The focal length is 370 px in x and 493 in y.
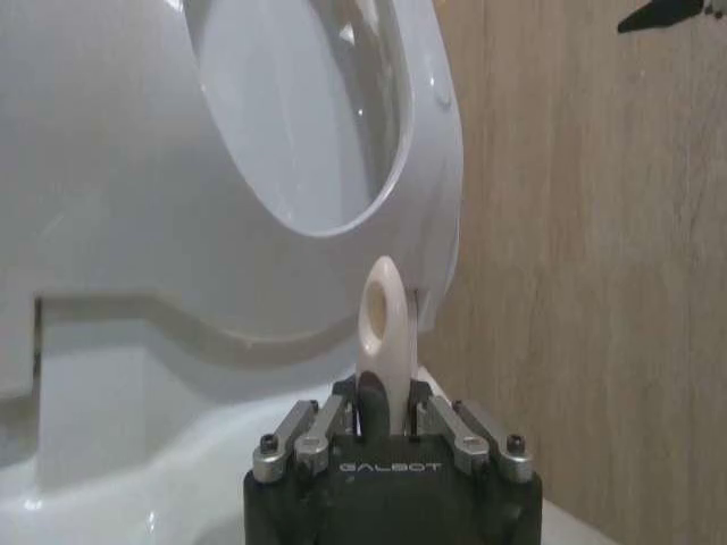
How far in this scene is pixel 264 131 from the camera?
0.34 m

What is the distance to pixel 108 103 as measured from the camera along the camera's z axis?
166mm

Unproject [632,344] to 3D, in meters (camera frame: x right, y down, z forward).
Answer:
(0.421, 0.078, 0.564)

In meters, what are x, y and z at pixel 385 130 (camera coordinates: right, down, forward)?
(0.024, -0.119, 0.394)

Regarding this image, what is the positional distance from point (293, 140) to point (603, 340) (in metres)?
0.55

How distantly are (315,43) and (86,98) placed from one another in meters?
0.28

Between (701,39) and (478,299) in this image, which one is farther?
(478,299)

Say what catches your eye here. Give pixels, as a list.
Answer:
- toilet brush (381,329)

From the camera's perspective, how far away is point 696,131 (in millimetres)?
510

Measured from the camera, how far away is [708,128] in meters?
0.50

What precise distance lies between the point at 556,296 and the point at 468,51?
16.88 inches

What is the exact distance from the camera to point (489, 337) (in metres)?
0.73

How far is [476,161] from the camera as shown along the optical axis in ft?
2.50

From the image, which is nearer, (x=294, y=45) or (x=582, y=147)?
(x=294, y=45)

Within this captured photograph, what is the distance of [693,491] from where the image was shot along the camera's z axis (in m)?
0.50

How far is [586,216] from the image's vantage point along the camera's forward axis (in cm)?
61.6

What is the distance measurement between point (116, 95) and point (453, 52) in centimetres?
77.0

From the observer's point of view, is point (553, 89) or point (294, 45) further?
point (553, 89)
